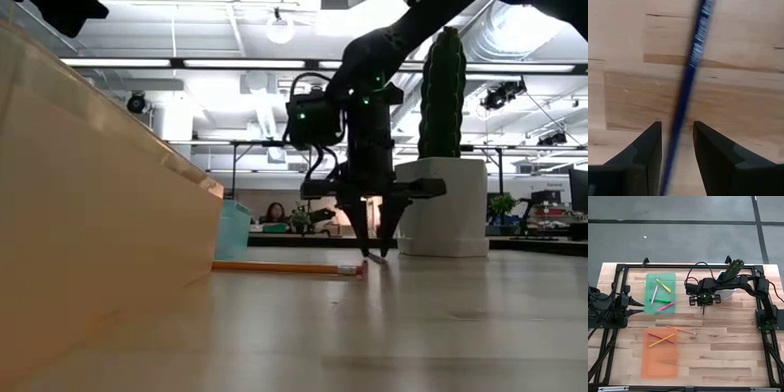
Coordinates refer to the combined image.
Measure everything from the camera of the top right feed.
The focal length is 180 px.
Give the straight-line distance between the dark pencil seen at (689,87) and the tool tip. About 0.026 metres.
